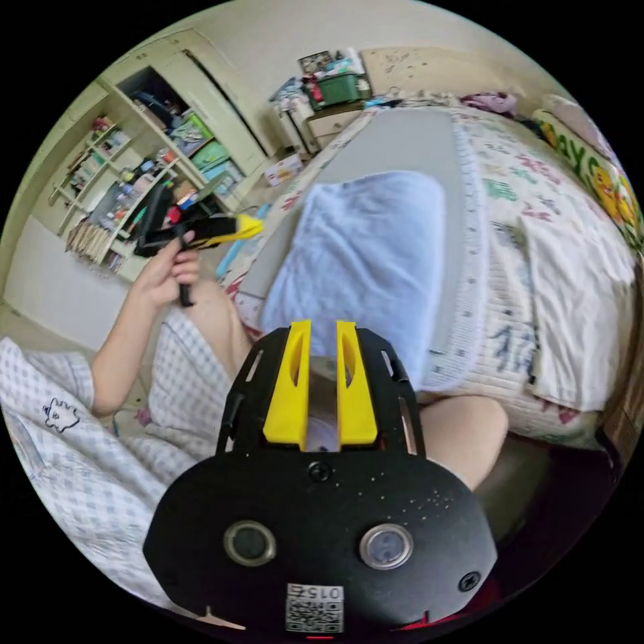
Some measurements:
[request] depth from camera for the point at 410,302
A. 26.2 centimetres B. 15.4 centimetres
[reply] A. 26.2 centimetres
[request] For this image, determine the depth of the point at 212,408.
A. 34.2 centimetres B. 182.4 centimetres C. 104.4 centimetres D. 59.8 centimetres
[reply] A. 34.2 centimetres
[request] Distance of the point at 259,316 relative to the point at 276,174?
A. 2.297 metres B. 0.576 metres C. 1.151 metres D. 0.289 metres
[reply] A. 2.297 metres
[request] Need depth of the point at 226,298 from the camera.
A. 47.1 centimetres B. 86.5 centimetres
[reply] A. 47.1 centimetres
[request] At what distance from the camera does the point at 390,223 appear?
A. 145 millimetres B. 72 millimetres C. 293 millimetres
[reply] C. 293 millimetres
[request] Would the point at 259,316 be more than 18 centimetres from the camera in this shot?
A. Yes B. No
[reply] A. Yes
